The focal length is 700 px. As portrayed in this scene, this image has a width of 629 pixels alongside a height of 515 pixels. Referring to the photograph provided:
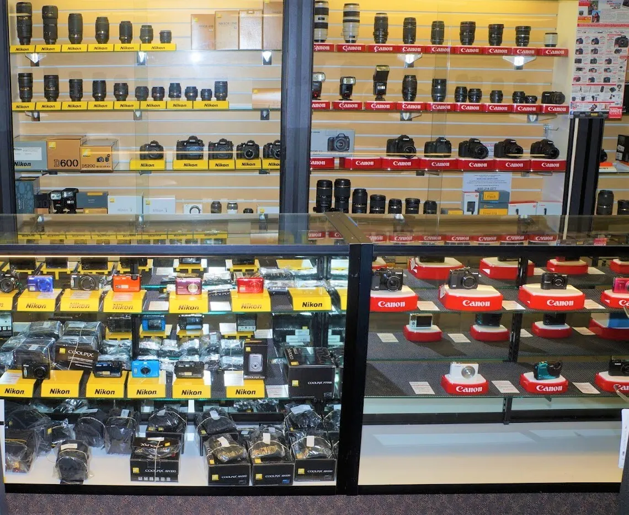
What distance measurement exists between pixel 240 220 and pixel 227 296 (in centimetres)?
38

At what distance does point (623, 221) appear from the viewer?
3.29m

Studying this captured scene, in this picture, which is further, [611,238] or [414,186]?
[414,186]

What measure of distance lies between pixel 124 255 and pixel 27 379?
71 cm

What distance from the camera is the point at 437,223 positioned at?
10.3 ft

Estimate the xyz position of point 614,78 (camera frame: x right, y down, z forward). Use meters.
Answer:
(1.97, -1.18, 4.61)

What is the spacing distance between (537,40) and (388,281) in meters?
2.72

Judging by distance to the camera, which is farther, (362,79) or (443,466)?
(362,79)

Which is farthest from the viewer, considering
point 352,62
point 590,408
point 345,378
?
point 352,62

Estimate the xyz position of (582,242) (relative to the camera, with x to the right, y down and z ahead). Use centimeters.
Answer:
(107, -6, 278)

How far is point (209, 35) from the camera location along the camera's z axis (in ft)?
14.5

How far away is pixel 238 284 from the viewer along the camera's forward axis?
2777mm

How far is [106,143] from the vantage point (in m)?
4.56

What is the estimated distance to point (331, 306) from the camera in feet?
8.93

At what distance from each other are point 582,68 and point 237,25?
2.26 meters

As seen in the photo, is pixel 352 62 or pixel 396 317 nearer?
pixel 396 317

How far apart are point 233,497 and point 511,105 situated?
3097mm

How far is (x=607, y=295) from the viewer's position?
2.99 metres

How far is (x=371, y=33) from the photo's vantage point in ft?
15.0

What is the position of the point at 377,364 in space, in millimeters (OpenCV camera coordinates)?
(283, 476, 3135)

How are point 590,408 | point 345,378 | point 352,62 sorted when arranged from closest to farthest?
point 345,378 < point 590,408 < point 352,62

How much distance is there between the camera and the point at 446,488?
2803mm

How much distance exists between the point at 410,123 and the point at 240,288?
8.22 feet
